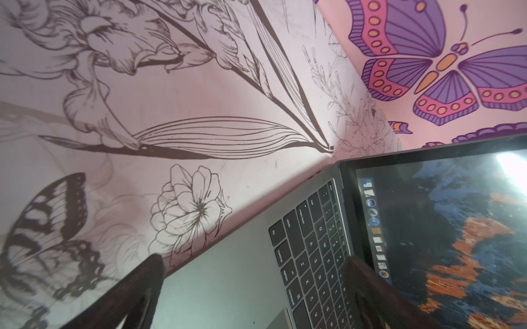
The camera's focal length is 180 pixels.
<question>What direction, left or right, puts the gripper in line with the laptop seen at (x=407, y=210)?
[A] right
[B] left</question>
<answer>A</answer>
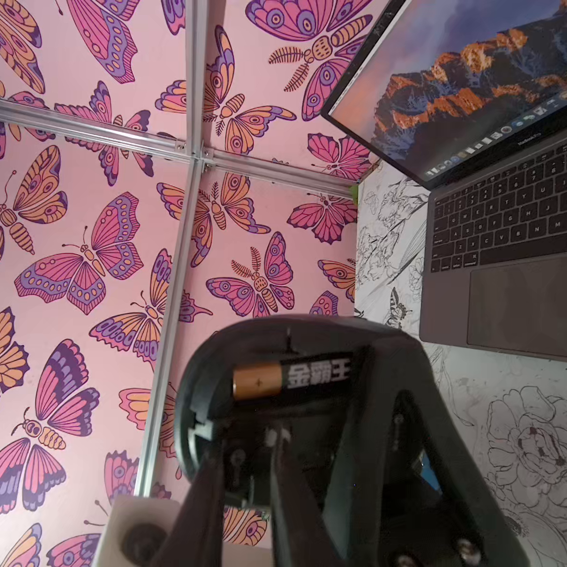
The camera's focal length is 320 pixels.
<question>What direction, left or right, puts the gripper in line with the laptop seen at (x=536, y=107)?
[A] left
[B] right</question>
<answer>B</answer>
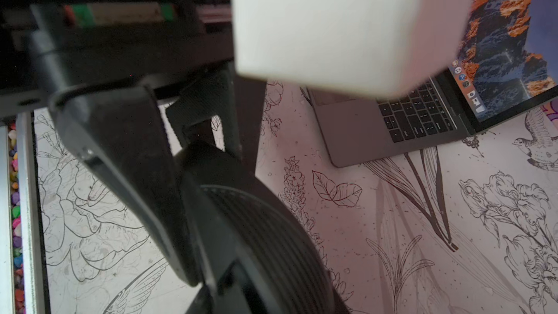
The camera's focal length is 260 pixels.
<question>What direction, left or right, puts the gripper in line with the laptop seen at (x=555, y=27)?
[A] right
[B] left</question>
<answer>A</answer>
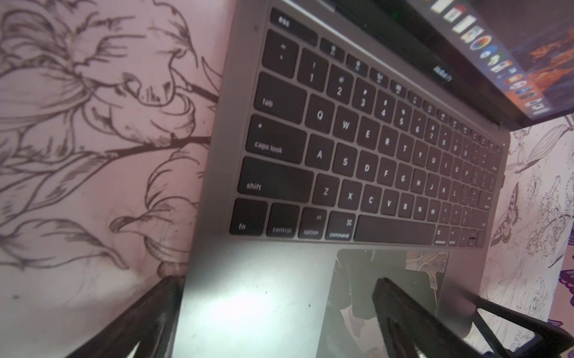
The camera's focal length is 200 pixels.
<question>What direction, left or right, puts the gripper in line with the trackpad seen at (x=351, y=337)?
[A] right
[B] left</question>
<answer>A</answer>
